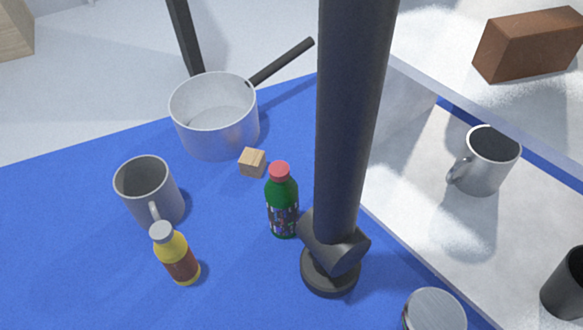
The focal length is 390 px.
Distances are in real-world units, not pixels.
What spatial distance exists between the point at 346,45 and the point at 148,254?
0.53 m

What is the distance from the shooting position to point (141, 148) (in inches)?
31.66

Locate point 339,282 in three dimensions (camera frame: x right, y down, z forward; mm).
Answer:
(71, 175, 574)

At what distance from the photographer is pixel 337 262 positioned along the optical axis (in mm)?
492

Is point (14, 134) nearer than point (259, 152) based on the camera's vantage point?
No

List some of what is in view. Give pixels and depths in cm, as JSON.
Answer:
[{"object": "mug", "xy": [479, 169], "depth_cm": 63.0}, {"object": "bottle", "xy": [174, 253], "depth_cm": 53.9}, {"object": "cube", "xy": [252, 163], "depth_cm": 71.7}]

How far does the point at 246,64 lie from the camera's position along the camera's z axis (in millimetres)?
2204

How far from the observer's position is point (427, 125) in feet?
2.60

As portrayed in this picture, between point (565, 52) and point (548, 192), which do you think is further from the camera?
point (548, 192)

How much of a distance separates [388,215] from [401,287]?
0.12m

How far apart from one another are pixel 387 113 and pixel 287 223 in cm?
27.6

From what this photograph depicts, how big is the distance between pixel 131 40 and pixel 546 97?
97.44 inches

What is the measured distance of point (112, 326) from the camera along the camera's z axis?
582 mm

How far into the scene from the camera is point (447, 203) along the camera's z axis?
2.214ft

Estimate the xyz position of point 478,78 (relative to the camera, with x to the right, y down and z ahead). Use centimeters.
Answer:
(19.5, -9.1, 40.5)

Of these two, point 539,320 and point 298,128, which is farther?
point 298,128

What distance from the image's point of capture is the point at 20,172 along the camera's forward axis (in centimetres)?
77.6

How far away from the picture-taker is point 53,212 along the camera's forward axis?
2.341 ft
